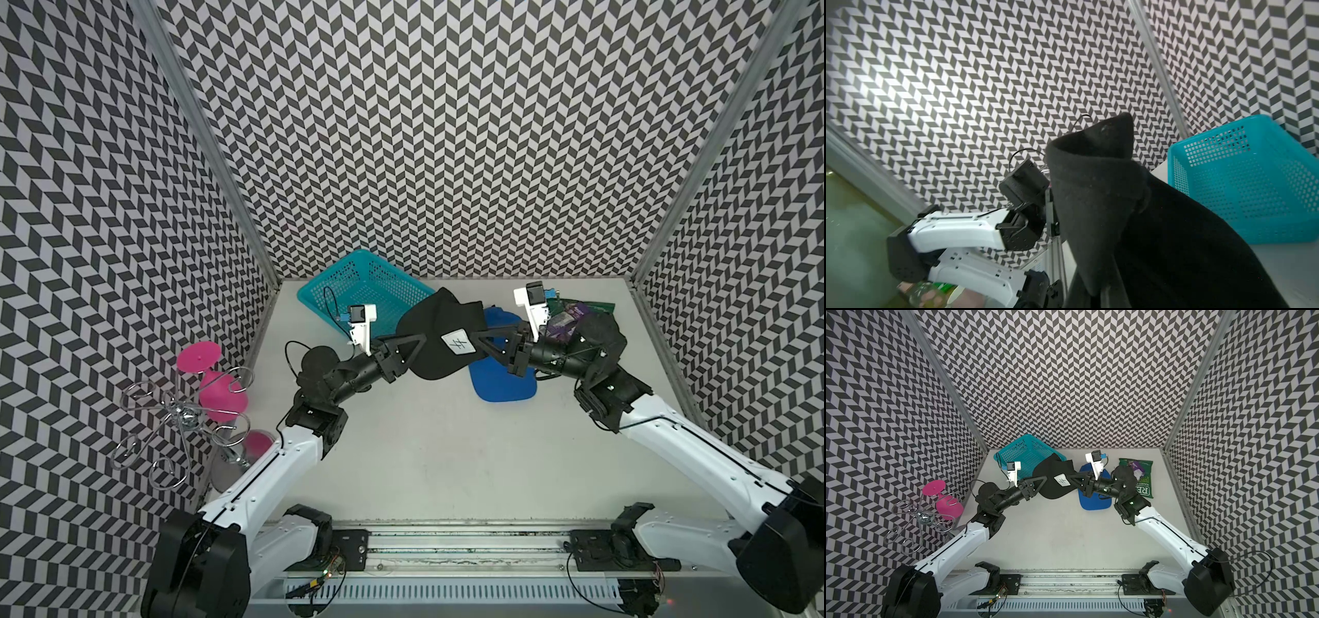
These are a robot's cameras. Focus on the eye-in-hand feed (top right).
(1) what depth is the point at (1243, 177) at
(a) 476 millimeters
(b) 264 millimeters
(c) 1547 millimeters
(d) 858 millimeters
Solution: (a)
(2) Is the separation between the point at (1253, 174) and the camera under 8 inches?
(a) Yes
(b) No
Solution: (b)
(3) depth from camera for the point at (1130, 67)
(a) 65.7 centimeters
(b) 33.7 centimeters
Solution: (a)
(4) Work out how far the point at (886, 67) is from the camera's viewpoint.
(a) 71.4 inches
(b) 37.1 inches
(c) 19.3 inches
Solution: (c)
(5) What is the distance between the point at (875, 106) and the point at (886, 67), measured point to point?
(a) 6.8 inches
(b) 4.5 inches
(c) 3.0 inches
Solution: (b)
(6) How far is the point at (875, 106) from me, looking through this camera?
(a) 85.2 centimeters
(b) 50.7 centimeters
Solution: (b)
